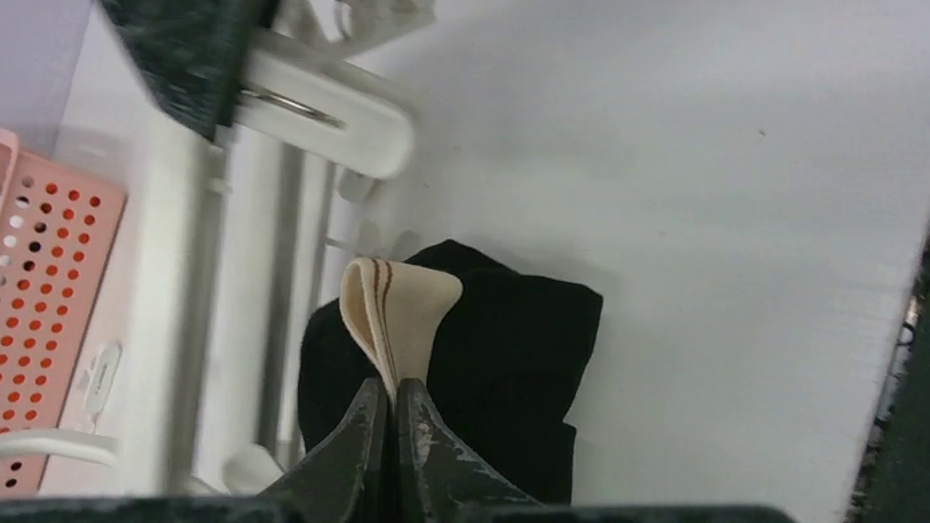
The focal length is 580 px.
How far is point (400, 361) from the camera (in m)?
0.146
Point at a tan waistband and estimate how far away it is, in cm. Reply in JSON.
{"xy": [396, 310], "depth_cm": 14.8}
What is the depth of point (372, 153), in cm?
11.4
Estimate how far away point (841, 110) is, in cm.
16.4
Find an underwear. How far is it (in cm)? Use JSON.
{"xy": [509, 357], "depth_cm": 18.4}
